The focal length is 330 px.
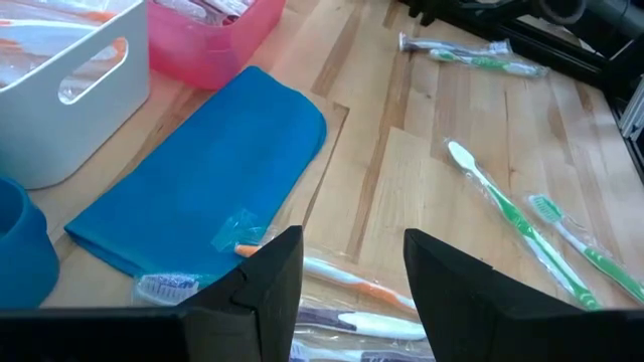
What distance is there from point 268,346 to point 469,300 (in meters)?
0.04

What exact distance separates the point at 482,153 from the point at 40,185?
36.6cm

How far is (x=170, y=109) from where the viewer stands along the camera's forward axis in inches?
10.24

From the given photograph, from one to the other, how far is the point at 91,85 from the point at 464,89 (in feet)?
1.23

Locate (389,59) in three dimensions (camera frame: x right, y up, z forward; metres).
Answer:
(0.078, 0.149, 0.389)

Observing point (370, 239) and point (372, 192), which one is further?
point (372, 192)

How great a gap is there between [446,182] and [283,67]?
194 millimetres

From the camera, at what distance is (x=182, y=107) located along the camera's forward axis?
265mm

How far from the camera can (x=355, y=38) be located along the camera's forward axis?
39.5 cm

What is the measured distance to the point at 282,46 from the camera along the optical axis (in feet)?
1.14

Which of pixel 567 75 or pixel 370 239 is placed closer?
pixel 370 239

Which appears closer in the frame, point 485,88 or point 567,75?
point 485,88

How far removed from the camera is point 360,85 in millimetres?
345

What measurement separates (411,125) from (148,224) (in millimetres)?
251

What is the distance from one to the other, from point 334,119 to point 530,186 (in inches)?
8.30

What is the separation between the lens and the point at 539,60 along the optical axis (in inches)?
19.61

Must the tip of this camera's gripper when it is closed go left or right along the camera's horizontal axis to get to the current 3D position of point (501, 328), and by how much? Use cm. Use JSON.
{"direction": "right", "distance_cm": 2.1}

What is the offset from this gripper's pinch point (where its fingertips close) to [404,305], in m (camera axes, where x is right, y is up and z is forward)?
(0.042, -0.061, 0.105)

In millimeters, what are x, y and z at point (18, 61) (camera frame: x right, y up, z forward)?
(-189, 75, 199)

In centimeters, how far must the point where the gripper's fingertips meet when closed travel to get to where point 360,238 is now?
13.4

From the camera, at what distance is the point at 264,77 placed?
30.5cm

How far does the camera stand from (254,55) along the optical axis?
32.5cm

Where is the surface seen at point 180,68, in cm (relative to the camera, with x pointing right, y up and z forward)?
(-11.8, 9.4, 26.6)

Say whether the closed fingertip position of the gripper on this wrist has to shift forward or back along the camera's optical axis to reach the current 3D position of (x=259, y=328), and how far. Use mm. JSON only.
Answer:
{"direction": "back", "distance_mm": 49}

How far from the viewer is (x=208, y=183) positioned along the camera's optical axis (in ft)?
0.75

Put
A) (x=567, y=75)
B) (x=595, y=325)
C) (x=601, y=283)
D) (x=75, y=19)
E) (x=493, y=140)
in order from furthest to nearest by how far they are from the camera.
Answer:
(x=567, y=75)
(x=493, y=140)
(x=601, y=283)
(x=75, y=19)
(x=595, y=325)

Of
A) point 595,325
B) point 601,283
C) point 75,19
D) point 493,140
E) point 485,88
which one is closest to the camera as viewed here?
point 595,325
